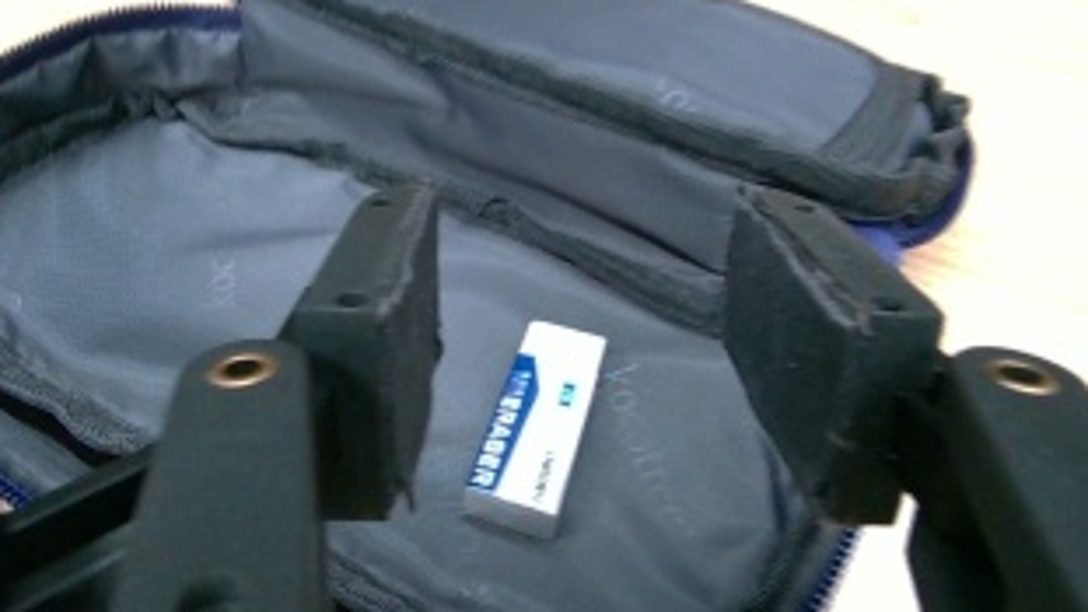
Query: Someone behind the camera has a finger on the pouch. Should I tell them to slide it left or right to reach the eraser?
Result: Right.
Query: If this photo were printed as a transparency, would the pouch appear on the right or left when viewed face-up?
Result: Left.
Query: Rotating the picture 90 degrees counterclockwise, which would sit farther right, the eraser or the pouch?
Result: The eraser.
